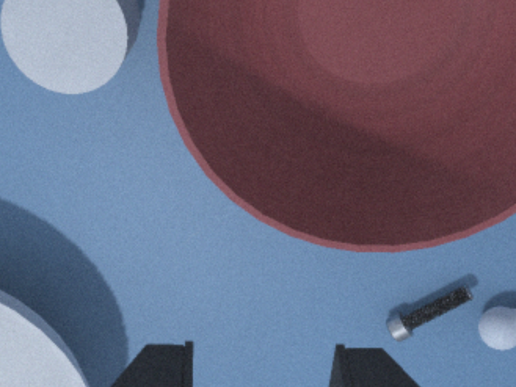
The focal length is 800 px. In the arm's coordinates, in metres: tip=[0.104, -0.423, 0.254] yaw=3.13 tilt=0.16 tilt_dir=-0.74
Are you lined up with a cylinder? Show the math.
Cylinder: pixel (69, 22)
Going straight down, the gripper lands at: (293, 7)
Error right in the image ~ -0.082 m
Error up in the image ~ -0.006 m
Image right, in the arm's axes = (cos(yaw), sin(yaw)) = (cos(3.13), sin(3.13)) = (-1.000, 0.012)
Image up, in the arm's axes = (-sin(yaw), cos(yaw)) = (-0.012, -1.000)
Move = error right * image right + error up * image up = -0.082 * (-1.000, 0.012) + (-0.006) * (-0.012, -1.000) = (0.082, 0.005) m
New position = tip + move = (0.104, -0.423) + (0.082, 0.005) = (0.186, -0.418) m
Distance to move = sqrt(0.082**2 + 0.005**2) = 0.082 m
Lined up (within 0.02 m)? 0.082 >= 0.02, so no
